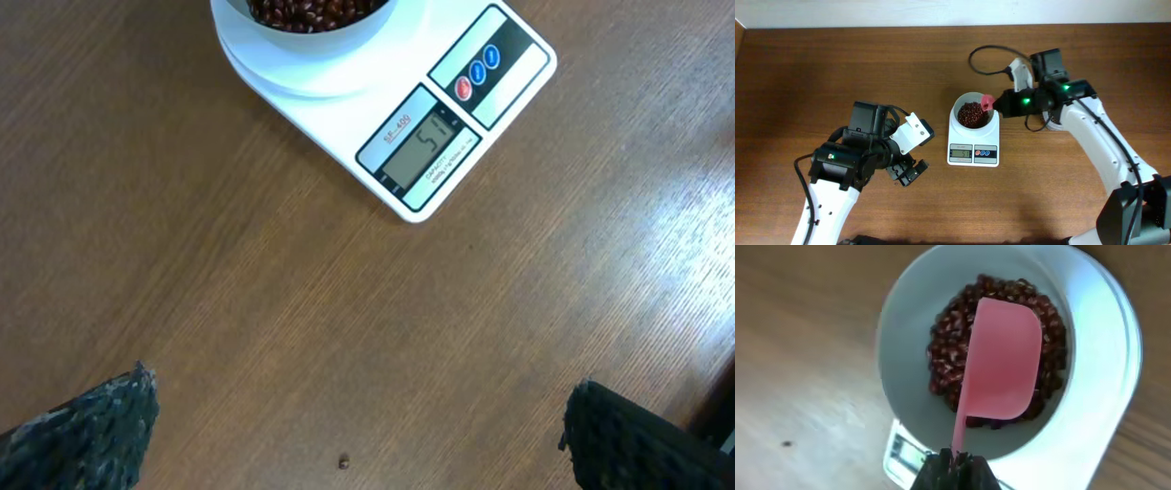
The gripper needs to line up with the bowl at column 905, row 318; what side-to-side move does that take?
1.5 inches left or so.

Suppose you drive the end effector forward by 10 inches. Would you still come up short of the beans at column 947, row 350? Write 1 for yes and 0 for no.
0

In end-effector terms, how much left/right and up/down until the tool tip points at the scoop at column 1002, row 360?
0.5 inches right and 0.8 inches up to line up with the scoop at column 1002, row 360.

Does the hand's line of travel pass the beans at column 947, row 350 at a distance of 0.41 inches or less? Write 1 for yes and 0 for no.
0

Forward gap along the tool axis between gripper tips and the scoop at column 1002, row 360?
Around 1.2 inches to go.

